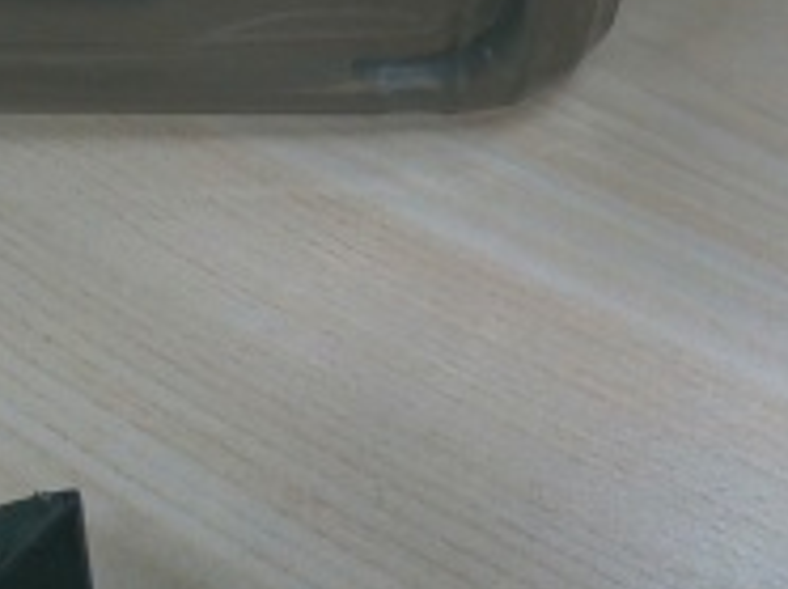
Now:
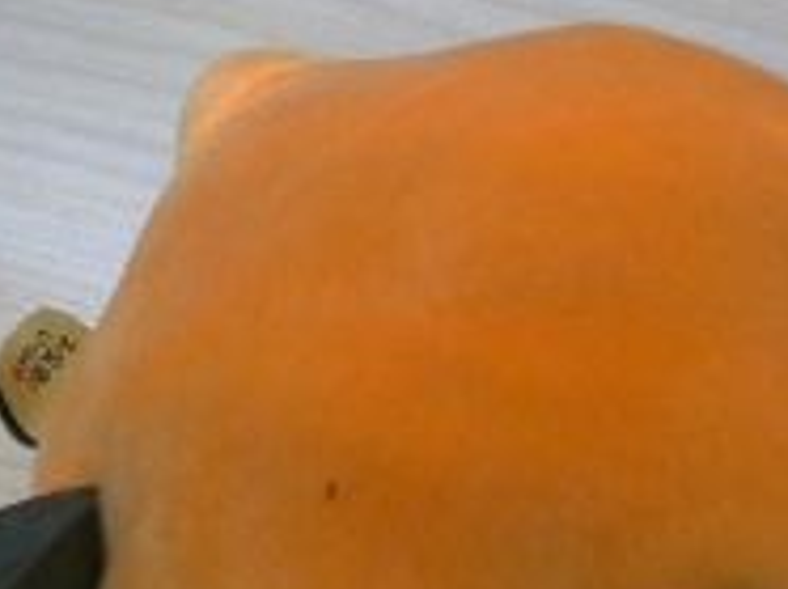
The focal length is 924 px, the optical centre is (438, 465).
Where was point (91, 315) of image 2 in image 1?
out of view
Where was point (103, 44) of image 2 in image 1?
out of view
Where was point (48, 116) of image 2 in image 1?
out of view
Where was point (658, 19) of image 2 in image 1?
out of view
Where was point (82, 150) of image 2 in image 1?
out of view
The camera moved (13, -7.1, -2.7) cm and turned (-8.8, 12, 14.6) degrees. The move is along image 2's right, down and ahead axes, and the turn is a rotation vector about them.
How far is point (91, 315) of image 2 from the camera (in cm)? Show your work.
Same point in image 1: out of view, so can't triangulate
Depth by eye ≈ 17.4 cm
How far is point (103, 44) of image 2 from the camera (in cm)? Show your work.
Same point in image 1: out of view, so can't triangulate
Depth by eye ≈ 19.5 cm
